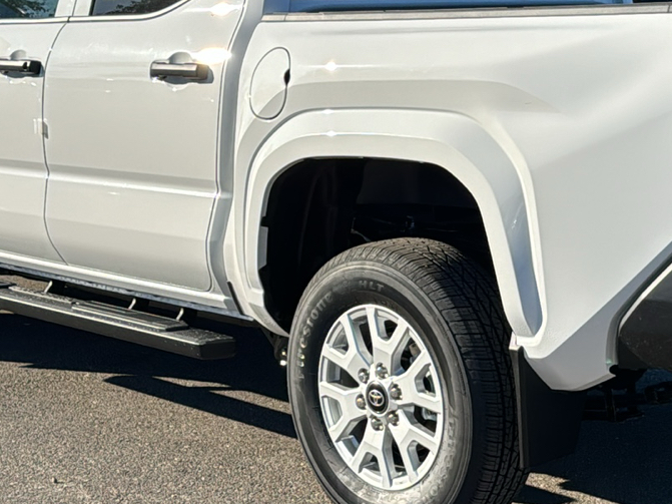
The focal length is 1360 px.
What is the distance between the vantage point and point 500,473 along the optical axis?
12.0ft

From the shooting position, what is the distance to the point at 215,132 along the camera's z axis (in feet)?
14.0

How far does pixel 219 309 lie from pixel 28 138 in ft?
3.53

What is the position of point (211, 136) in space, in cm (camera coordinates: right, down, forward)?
(-38, -36, 427)

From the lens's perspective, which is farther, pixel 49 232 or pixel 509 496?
pixel 49 232

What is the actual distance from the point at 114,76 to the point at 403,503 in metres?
1.75

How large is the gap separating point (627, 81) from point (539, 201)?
1.31 feet

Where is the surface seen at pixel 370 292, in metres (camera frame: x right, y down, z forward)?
(0.10, 0.11, 3.88)

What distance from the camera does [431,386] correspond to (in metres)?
3.84

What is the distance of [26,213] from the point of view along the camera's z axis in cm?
514

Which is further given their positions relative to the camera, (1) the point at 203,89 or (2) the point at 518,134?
(1) the point at 203,89

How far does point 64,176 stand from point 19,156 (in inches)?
11.6

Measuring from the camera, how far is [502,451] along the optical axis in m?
3.63

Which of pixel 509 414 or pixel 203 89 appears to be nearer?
pixel 509 414

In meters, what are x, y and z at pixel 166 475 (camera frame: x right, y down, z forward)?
(-0.55, 0.73, 4.56)

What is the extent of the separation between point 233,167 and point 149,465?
1.10m

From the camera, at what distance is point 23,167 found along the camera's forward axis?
16.8 feet

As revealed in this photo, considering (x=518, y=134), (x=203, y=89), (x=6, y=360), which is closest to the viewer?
(x=518, y=134)

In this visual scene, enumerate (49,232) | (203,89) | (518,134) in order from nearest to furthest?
(518,134) → (203,89) → (49,232)

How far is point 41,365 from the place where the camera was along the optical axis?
600 centimetres

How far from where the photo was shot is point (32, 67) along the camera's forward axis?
4963 millimetres

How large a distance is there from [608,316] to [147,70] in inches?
73.8

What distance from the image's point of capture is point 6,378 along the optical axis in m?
5.79
